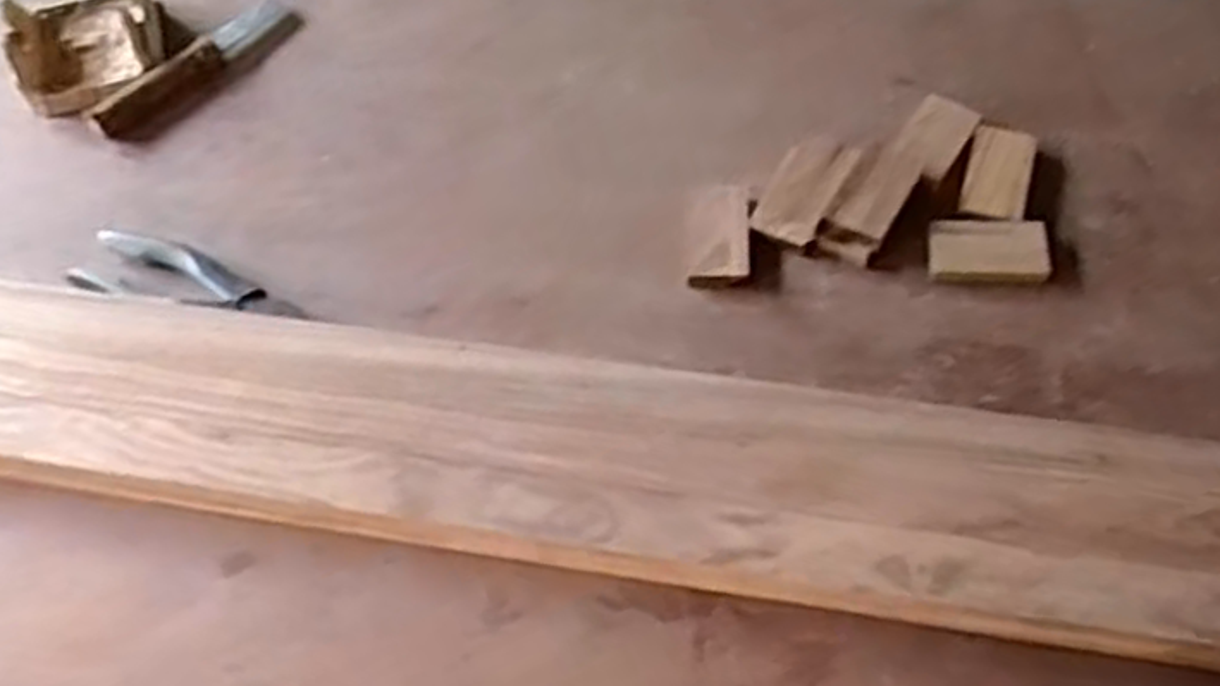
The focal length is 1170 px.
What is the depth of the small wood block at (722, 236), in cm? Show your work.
Edges: (718, 185), (718, 287)
True span ≈ 7.6 cm
Span in the image = 287 − 185 = 102 px
Distance from the camera = focal length × true span ÷ span in the image = 1170 × 7.6 ÷ 102 = 87.2 cm
